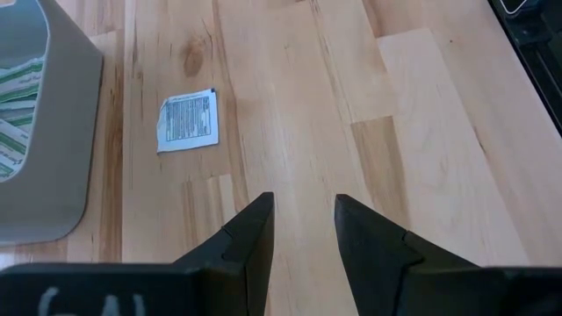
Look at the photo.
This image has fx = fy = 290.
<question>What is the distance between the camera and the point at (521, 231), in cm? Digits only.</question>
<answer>17.7</answer>
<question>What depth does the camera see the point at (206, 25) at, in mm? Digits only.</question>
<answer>261</answer>
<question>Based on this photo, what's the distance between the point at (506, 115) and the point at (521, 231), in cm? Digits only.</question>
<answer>8.1</answer>
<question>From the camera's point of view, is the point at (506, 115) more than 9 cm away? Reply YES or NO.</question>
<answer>YES</answer>
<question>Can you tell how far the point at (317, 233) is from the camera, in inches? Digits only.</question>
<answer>7.6</answer>
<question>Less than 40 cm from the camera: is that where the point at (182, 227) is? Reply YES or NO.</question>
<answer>YES</answer>
